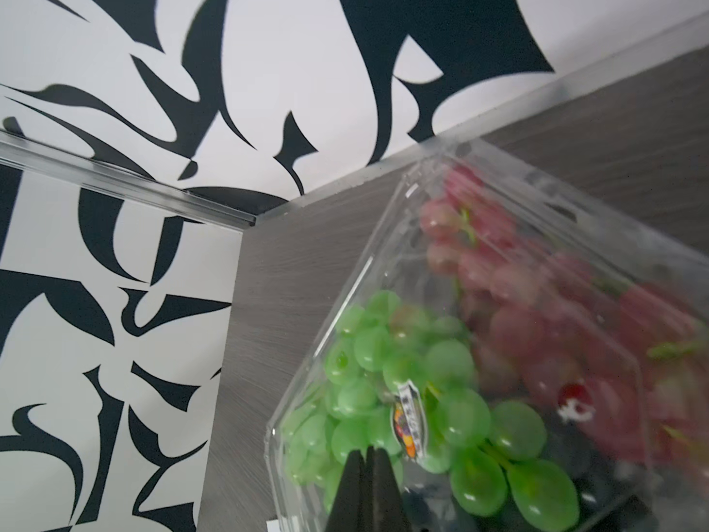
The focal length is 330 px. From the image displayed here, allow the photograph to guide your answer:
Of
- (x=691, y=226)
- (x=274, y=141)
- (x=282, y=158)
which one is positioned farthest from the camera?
(x=282, y=158)

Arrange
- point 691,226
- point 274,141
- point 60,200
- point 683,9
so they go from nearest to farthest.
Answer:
point 691,226 < point 683,9 < point 274,141 < point 60,200

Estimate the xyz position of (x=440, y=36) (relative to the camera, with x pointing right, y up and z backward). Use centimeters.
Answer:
(5.3, 13.0, -20.0)

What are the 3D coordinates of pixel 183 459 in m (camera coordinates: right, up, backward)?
(-0.294, -0.312, -0.567)

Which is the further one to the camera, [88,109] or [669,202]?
[88,109]

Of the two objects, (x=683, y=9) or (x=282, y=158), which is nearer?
(x=683, y=9)

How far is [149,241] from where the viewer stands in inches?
21.75

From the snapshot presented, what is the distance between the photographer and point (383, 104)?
267mm

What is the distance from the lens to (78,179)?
0.491 meters

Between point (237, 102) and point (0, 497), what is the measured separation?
0.569m

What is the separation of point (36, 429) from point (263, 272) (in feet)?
1.200

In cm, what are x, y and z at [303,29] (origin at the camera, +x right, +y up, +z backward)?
(-3.2, 14.2, -21.7)

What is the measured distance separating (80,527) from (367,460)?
0.651m

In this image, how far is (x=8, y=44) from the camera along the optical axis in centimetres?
28.4

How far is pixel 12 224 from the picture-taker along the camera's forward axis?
0.462 m

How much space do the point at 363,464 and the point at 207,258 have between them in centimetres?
58.7

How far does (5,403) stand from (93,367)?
0.310 ft

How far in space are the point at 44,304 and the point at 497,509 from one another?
0.608 metres

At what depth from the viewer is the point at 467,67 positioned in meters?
0.217

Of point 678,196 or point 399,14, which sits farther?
point 399,14

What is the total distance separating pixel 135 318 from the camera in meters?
0.537

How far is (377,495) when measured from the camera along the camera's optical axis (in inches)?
2.69

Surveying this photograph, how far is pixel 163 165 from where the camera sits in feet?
1.541
